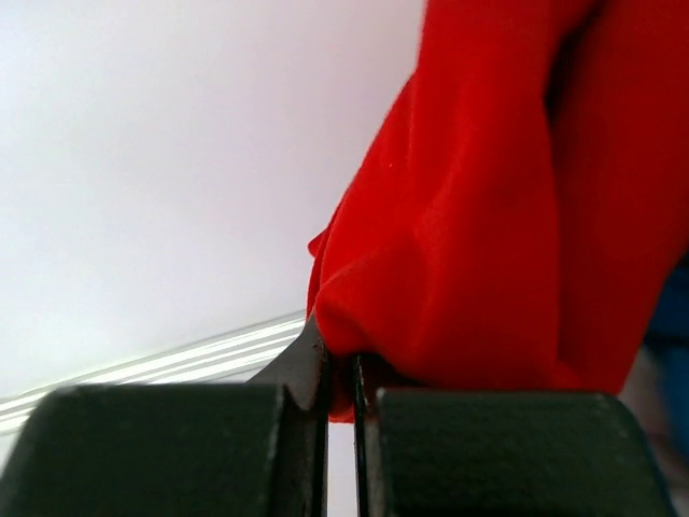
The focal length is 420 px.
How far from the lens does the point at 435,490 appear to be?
0.097 feet

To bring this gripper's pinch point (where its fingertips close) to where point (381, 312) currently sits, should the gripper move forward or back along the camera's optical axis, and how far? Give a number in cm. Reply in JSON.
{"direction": "back", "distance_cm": 6.0}

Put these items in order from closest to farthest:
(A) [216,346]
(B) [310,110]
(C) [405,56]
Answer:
(C) [405,56]
(B) [310,110]
(A) [216,346]

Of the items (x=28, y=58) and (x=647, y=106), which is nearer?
(x=647, y=106)

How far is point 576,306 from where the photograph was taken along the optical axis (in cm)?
9.3

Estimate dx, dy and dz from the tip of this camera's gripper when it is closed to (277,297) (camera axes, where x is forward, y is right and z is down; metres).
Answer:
(0.246, -0.065, 0.016)

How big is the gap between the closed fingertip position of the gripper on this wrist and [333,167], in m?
0.189

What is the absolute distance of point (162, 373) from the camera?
1.441ft

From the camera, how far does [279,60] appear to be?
0.272 m

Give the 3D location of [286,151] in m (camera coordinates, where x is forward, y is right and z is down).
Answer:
(0.309, -0.045, -0.081)

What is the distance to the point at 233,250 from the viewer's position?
1.193 feet

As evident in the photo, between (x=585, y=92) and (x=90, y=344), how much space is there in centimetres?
49.6

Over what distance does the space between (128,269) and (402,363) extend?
362mm

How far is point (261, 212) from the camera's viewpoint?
0.341m

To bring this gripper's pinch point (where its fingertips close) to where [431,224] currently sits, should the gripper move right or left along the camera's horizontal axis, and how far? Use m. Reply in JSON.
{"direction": "right", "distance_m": 0.019}

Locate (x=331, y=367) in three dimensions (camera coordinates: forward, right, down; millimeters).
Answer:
(93, -4, 23)

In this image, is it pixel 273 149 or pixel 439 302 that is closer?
pixel 439 302

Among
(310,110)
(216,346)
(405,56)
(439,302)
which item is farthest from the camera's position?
(216,346)

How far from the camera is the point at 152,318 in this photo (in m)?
0.416

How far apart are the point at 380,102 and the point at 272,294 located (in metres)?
0.198

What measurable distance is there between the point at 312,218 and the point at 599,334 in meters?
0.269

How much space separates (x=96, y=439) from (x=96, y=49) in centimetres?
31.7

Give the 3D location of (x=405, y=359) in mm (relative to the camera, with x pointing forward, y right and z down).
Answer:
(85, 12, 20)

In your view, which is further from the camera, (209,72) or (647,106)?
(209,72)

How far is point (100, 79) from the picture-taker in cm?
28.1

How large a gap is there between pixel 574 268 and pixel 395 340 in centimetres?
4.3

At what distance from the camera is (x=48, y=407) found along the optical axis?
3.4 cm
